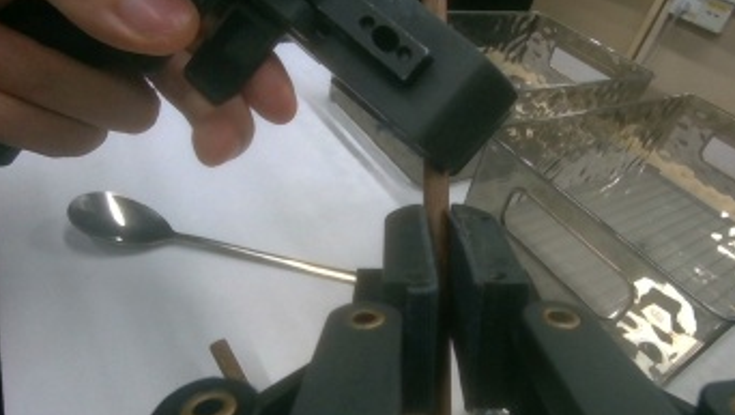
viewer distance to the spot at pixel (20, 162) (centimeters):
29.2
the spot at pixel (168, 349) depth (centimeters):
21.4
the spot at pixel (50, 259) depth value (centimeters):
24.2
